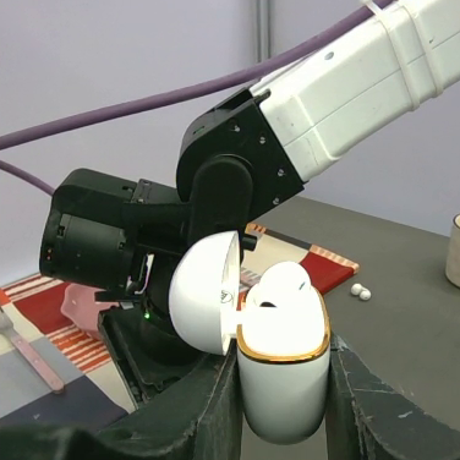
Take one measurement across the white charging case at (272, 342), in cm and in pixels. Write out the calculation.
True size ≈ 5.1 cm
Endpoints: (196, 243), (323, 408)
Apparent size = sqrt((323 - 196)^2 + (408 - 243)^2) = 208 px
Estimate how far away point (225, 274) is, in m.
0.116
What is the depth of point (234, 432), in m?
0.108
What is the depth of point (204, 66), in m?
0.870
